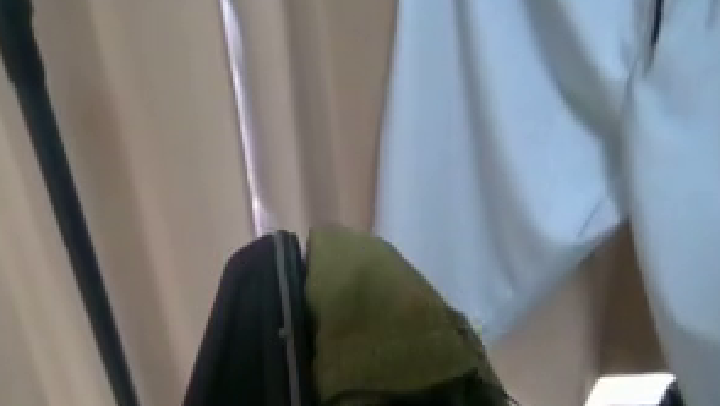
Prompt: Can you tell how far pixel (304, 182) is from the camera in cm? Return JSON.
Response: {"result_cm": 81.4}

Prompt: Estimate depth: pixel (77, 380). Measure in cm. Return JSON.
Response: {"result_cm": 89.4}

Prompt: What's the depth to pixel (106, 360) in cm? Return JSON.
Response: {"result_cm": 68.4}

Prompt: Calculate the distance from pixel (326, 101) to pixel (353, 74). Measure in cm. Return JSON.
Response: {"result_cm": 3.7}

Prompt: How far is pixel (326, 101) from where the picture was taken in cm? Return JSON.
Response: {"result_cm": 81.2}

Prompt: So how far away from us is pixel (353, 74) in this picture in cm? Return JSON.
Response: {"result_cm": 80.8}

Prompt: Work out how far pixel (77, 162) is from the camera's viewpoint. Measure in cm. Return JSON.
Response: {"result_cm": 77.9}

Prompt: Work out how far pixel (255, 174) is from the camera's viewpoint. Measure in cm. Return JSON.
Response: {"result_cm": 81.2}

